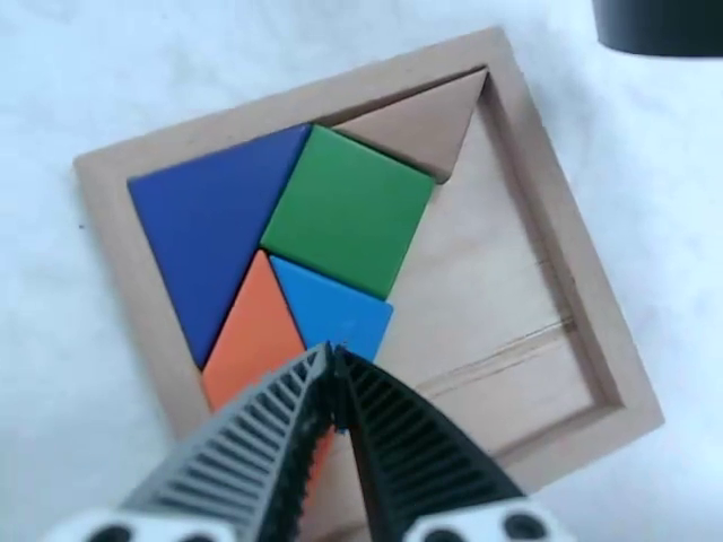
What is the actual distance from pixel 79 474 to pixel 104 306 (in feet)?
0.138

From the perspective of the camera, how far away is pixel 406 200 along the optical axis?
140 mm

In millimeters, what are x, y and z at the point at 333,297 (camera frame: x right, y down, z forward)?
(-8, 6, 135)

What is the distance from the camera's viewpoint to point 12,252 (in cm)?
13.4

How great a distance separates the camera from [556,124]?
0.159m

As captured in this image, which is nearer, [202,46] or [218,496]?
[218,496]

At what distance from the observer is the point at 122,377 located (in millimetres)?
132

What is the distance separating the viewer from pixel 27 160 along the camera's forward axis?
138 mm

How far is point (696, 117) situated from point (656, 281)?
57 mm

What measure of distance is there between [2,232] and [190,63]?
0.224ft

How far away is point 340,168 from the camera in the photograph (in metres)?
0.139

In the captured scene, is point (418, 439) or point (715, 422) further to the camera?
point (715, 422)

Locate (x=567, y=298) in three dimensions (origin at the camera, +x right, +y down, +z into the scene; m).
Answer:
(0.060, 0.007, 0.149)

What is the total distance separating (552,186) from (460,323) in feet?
0.158

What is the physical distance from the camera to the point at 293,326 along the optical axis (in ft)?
0.435

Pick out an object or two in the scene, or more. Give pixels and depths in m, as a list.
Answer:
- dark blue triangle (210,232): 0.132 m
- tan triangle (419,119): 0.144 m
- tray (293,103): 0.141 m
- light blue triangle (332,307): 0.135 m
- green square (350,209): 0.138 m

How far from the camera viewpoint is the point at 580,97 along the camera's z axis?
0.529ft
